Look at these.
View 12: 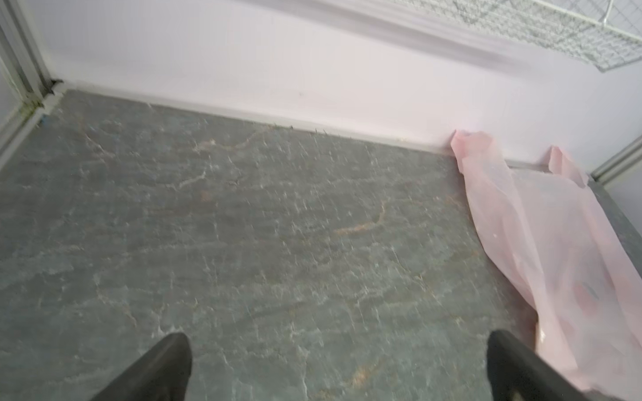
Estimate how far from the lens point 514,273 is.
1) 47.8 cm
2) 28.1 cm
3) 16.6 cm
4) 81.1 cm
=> 1) 47.8 cm
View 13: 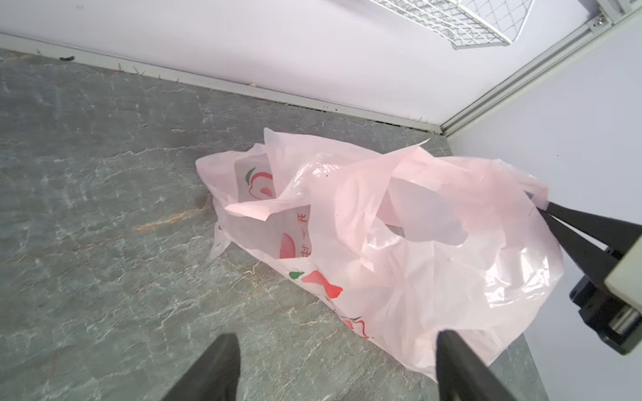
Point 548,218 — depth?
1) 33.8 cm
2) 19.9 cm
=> 2) 19.9 cm
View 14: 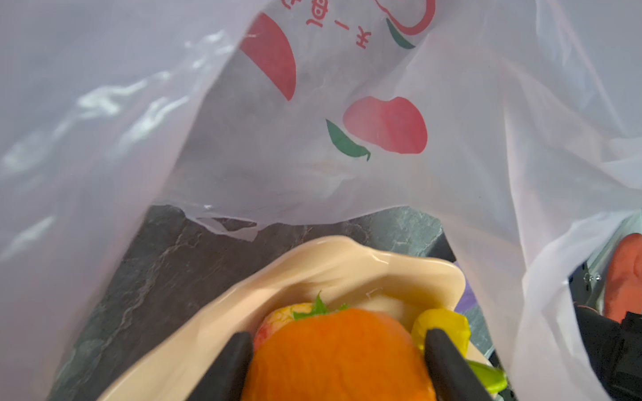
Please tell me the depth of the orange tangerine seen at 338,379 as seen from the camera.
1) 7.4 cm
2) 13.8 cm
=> 1) 7.4 cm
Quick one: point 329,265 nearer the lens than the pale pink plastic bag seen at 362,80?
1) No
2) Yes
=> 2) Yes
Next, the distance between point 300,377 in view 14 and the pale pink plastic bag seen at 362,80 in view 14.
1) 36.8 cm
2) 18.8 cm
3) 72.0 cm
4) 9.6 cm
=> 2) 18.8 cm
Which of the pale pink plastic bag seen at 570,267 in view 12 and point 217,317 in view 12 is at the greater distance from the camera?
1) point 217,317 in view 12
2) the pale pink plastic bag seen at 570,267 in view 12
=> 2) the pale pink plastic bag seen at 570,267 in view 12
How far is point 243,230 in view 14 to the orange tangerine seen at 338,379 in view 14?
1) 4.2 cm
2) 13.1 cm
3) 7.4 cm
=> 2) 13.1 cm
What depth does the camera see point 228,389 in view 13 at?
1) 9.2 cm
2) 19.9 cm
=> 1) 9.2 cm
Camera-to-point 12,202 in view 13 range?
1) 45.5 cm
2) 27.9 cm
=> 2) 27.9 cm
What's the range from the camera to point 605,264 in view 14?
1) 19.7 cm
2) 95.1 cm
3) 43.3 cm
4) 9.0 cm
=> 3) 43.3 cm
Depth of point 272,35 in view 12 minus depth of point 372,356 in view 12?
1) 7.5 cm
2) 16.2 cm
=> 1) 7.5 cm
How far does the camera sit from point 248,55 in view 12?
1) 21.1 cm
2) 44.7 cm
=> 2) 44.7 cm
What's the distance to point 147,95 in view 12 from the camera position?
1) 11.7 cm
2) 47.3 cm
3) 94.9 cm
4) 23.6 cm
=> 2) 47.3 cm
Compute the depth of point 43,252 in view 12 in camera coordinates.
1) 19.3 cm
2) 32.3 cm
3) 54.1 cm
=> 2) 32.3 cm
